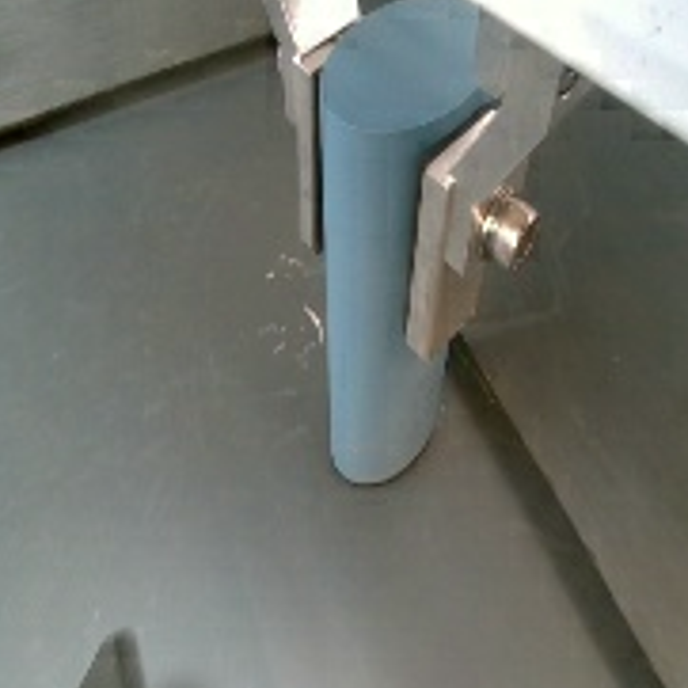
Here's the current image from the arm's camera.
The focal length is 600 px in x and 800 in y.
The photo places the point at (100,245) at a depth of 0.242 m.
Straight-line distance, the point at (100,245) to the point at (62,465): 0.077 m.
Measured from the camera, the point at (62,465) is 0.194 m away.
